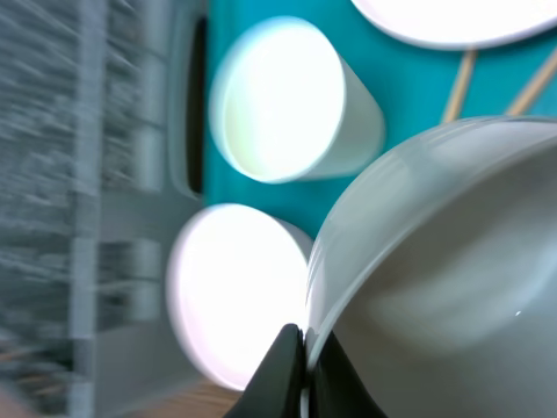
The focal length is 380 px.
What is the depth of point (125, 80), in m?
0.268
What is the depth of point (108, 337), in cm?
25.4
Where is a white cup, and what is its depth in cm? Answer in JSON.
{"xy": [297, 117], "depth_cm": 17.9}
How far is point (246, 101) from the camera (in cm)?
19.4
